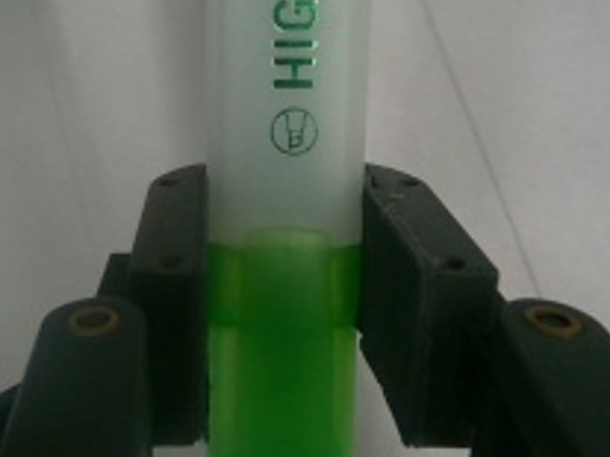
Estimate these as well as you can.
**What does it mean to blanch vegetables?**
Boil them briefly, then cool them in ice water.

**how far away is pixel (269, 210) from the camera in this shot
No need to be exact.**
The camera is 85 millimetres from pixel (269, 210).

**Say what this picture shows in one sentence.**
A gripper with dark jaws is holding what looks like a highlighter against a pale background.

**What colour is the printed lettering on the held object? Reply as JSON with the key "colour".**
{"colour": "green"}

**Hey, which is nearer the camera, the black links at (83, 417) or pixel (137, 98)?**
The black links at (83, 417), it seems.

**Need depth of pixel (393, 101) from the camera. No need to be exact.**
It's 153 millimetres away.

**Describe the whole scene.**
A pair of dark gripper jaws is closed around an upright marker-like object, which has a whitish upper part with green printing and a bright green lower part. The background is a plain, pale grey surface with a thin line running across it.

